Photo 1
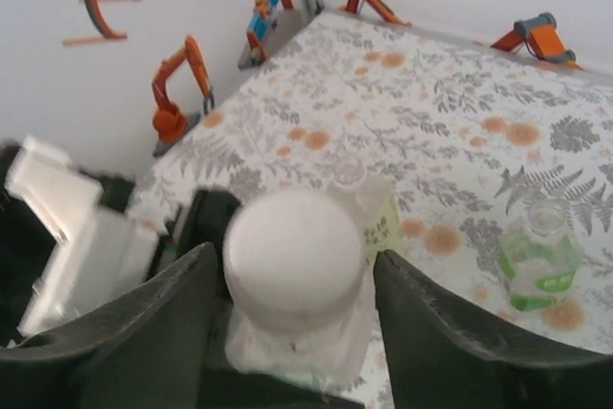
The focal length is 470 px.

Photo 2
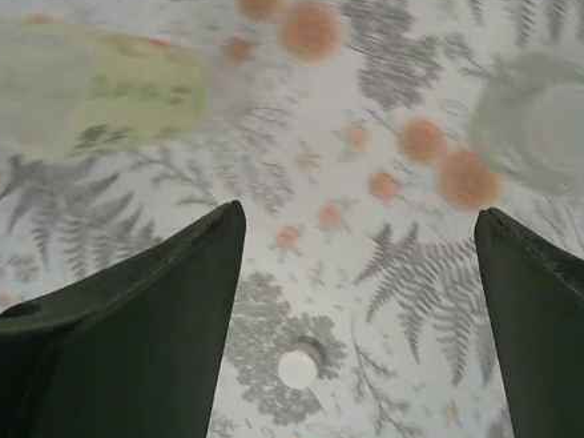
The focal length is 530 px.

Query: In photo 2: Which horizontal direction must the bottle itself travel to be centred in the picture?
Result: right
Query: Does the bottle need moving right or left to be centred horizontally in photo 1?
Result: left
